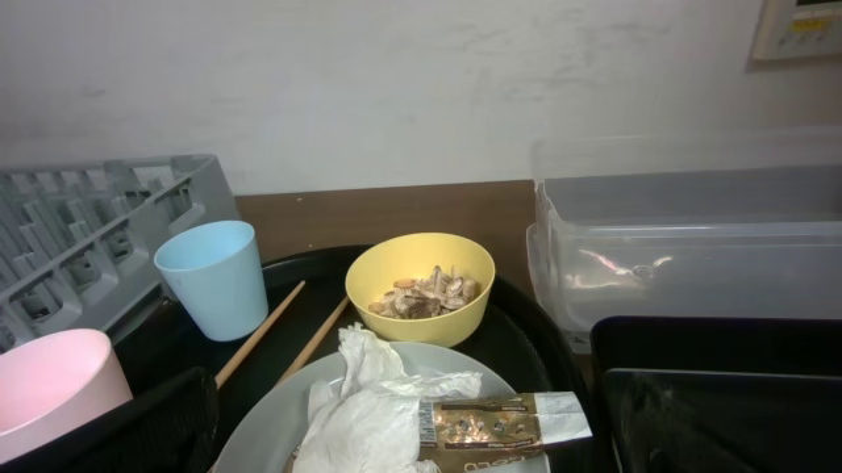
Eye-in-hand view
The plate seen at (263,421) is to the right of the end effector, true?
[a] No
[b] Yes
[a]
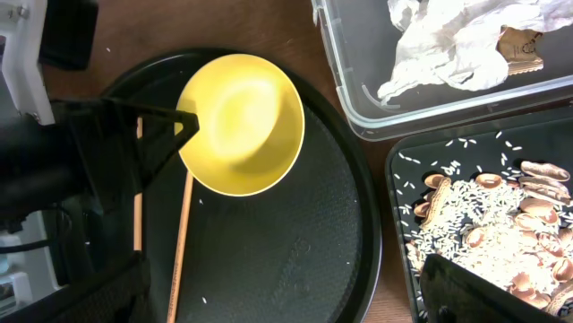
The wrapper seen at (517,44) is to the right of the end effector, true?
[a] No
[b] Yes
[b]
